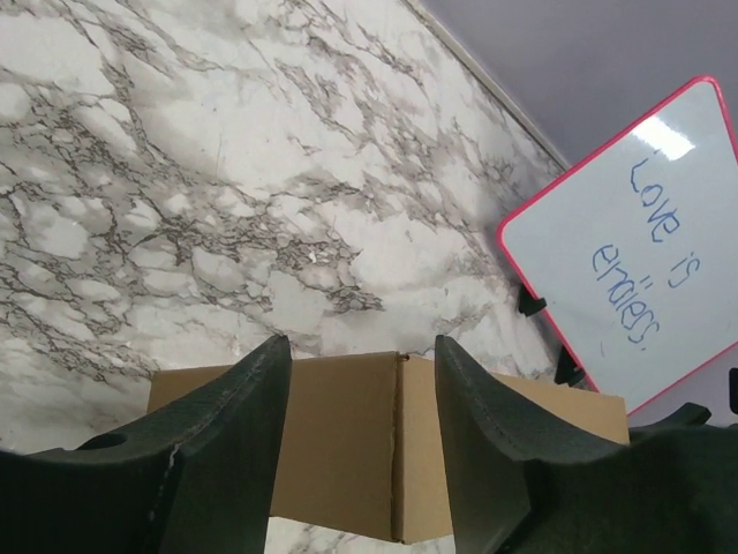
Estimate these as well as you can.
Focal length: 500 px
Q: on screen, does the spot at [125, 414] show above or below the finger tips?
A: below
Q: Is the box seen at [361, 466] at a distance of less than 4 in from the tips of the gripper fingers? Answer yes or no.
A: yes
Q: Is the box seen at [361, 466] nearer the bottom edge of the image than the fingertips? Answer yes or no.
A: yes
